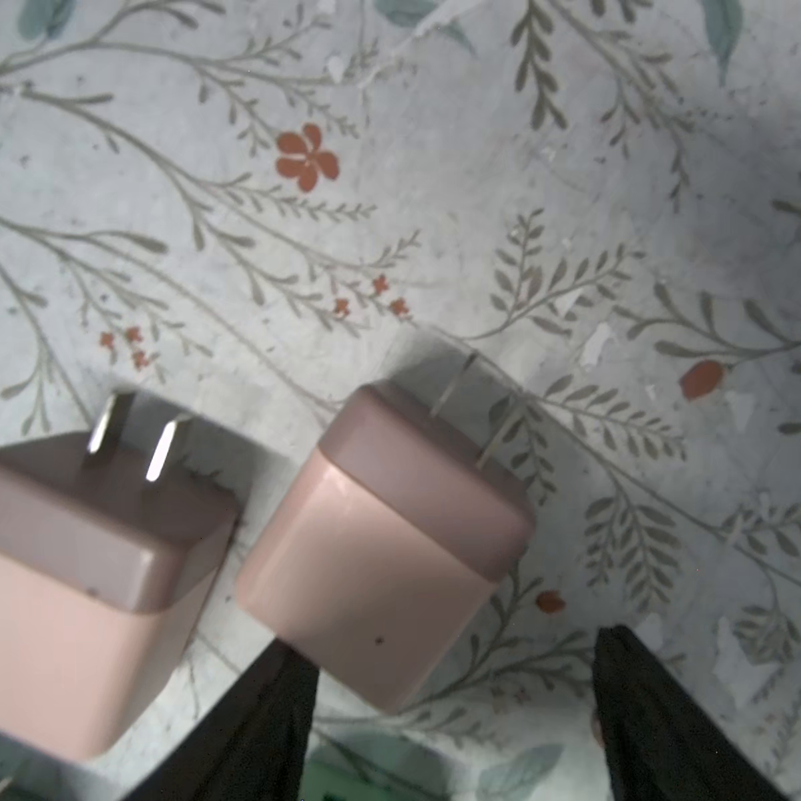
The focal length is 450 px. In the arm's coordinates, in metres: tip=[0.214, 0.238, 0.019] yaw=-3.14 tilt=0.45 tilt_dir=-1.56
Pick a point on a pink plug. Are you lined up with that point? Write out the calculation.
Pink plug: at (388, 549)
Where the gripper would land: (470, 620)
Gap right in the picture: about -0.015 m
Gap up in the picture: about 0.025 m
Picture right, in the arm's axes = (cos(yaw), sin(yaw)) = (cos(-3.14), sin(-3.14)) = (-1.000, -0.002)
Picture up, in the arm's axes = (-sin(yaw), cos(yaw)) = (0.002, -1.000)
Move = gap right * picture right + gap up * picture up = -0.015 * (-1.000, -0.002) + 0.025 * (0.002, -1.000) = (0.015, -0.025) m
Goal = tip + move = (0.214, 0.238) + (0.015, -0.025) = (0.229, 0.213) m
Length of the move = sqrt(0.015^2 + (-0.025)^2) = 0.029 m
Lined up (within 0.02 m)? 0.029 >= 0.02, so no
